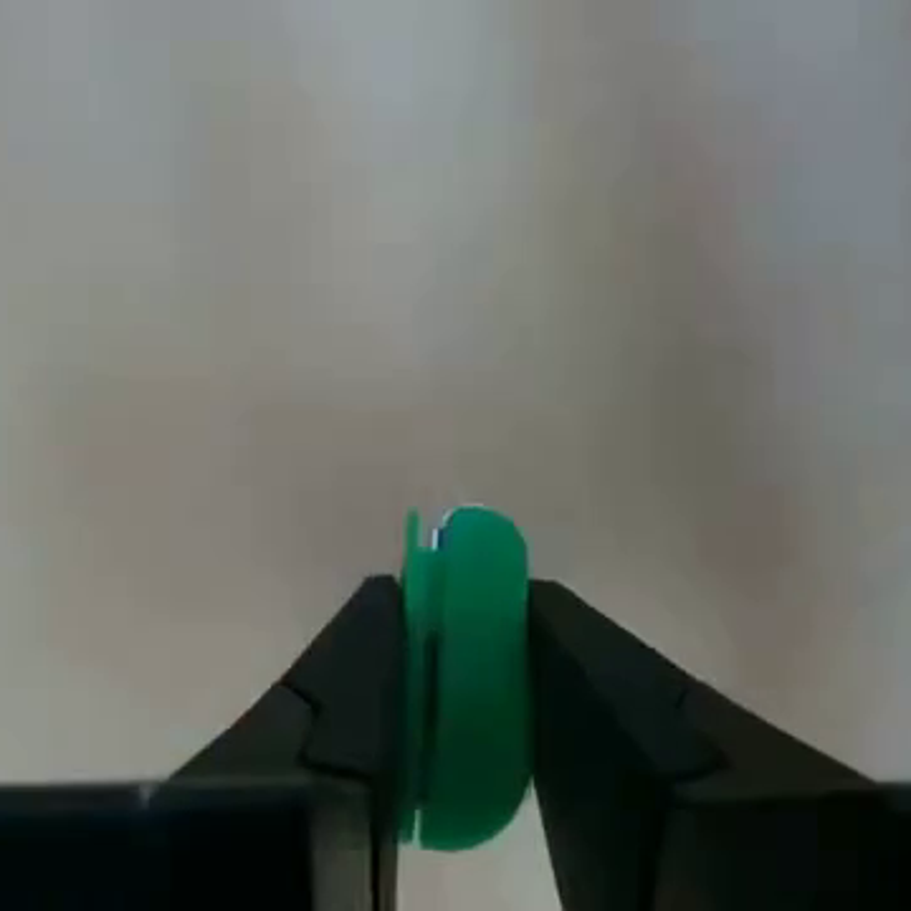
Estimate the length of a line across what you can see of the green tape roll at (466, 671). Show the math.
Physical size ~ 4.0 cm
Edge pixels: (465, 849), (468, 507)
Apparent size = sqrt((468 - 465)**2 + (849 - 507)**2) = 342 px
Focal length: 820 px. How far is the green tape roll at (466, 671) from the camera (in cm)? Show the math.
Distance = focal length * physical size / apparent size = 820 * 4.0 / 342 = 9.6 cm
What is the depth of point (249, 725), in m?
0.068
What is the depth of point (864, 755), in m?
0.125
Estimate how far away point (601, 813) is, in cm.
7.0
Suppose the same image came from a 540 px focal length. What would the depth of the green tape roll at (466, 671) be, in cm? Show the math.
Distance = focal length * physical size / apparent size = 540 * 4.0 / 342 = 6.3 cm
